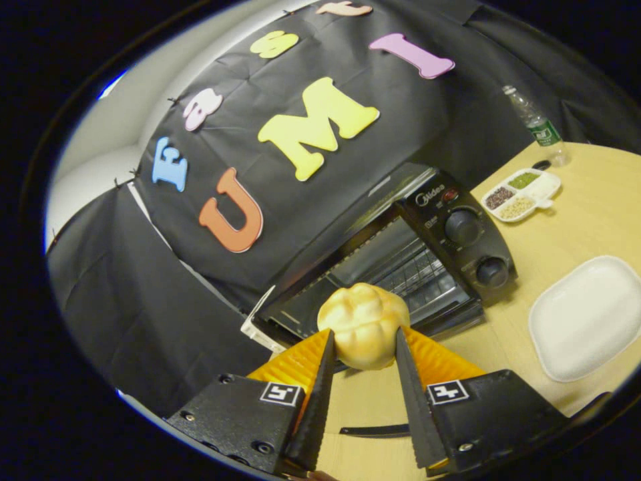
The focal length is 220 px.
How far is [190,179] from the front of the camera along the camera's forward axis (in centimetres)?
82.0

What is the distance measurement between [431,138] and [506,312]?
0.557m

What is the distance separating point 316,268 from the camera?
229mm

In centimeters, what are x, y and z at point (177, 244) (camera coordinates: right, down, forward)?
(-76.0, 2.0, 93.8)

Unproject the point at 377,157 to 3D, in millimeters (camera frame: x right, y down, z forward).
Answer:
(160, -283, 578)

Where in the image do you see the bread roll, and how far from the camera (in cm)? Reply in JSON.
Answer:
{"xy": [363, 324], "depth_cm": 12.9}

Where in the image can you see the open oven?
(393, 260)

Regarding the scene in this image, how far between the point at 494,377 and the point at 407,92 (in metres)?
0.737

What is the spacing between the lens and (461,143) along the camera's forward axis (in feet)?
1.539

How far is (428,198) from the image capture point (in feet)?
0.564

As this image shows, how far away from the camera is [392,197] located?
19.2cm

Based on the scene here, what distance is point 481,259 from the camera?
183 millimetres

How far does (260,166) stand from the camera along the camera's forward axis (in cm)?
72.5

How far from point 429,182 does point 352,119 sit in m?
0.546

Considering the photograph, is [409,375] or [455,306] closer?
[409,375]

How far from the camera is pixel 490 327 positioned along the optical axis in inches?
7.25

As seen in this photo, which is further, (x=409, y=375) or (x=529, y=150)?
(x=529, y=150)

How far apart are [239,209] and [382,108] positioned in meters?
0.651

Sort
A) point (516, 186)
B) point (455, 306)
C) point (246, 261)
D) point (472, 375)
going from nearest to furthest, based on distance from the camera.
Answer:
point (472, 375)
point (455, 306)
point (516, 186)
point (246, 261)
